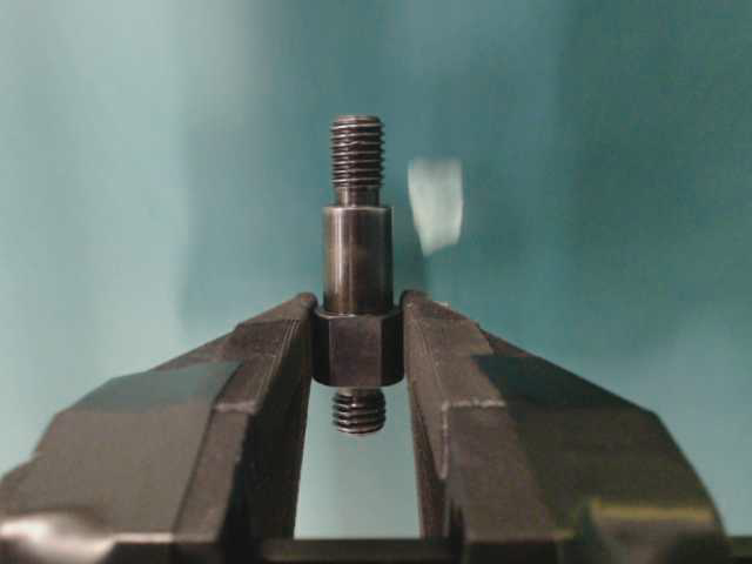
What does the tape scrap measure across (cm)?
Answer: 1.2
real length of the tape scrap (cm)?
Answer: 2.1
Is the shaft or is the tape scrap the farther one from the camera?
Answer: tape scrap
